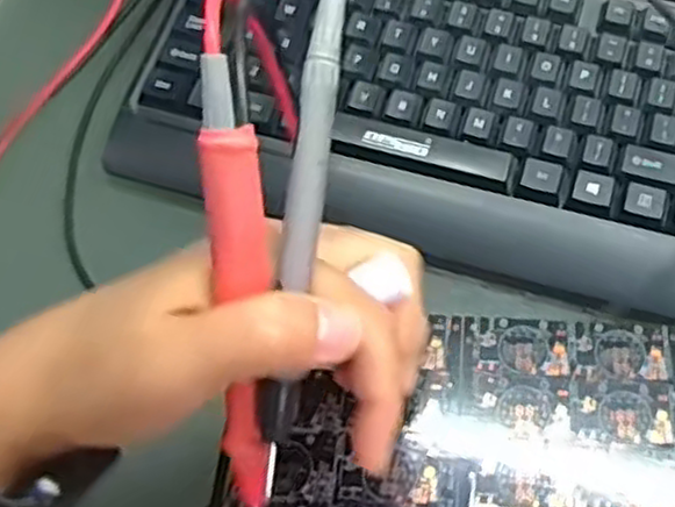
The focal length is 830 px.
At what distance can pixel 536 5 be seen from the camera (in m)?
0.403

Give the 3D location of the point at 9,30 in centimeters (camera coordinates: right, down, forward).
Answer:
(-17.9, -12.5, 48.3)

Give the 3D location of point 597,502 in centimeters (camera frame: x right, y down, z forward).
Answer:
(9.1, 8.6, 28.3)

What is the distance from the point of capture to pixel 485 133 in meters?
0.384

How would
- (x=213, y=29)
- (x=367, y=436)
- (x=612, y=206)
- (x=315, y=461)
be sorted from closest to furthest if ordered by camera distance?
(x=213, y=29) → (x=367, y=436) → (x=315, y=461) → (x=612, y=206)

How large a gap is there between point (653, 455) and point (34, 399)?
0.202 meters

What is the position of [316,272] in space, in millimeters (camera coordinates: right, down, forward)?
(-5, 5, 245)

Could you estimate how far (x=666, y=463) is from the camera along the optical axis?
28.6 centimetres

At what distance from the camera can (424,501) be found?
0.290m

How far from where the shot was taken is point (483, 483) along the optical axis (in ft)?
0.950

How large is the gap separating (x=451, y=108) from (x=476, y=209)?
0.051 meters

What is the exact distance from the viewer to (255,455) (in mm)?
243

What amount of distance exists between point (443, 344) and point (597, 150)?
0.128 meters

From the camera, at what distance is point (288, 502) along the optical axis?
0.961ft

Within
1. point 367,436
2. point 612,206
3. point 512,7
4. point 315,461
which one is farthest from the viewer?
point 512,7

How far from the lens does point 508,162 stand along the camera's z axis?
37.7cm

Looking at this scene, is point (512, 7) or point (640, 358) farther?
point (512, 7)

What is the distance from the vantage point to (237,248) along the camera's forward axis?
0.228 metres

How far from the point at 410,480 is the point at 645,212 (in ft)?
0.536

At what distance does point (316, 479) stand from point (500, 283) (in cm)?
13.6

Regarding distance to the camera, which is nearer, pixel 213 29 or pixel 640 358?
pixel 213 29

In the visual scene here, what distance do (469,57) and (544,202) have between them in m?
0.083

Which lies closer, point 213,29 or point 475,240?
point 213,29
